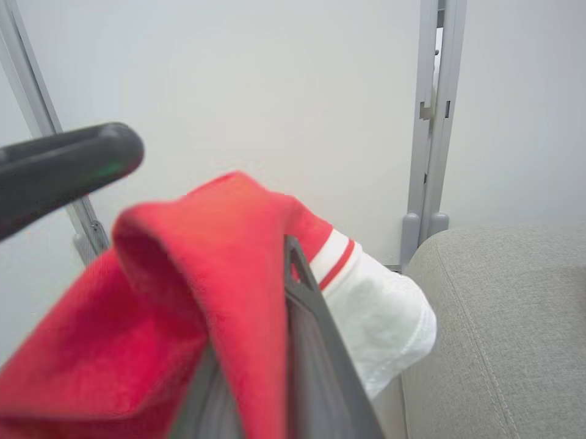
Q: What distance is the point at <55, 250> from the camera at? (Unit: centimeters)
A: 75.5 cm
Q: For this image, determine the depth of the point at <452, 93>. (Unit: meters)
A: 0.658 m
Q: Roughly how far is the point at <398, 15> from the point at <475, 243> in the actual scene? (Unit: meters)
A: 0.474 m
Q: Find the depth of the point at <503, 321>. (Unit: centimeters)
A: 32.1 cm
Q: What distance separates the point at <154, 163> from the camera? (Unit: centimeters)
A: 81.6 cm
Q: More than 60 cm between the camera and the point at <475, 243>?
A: no
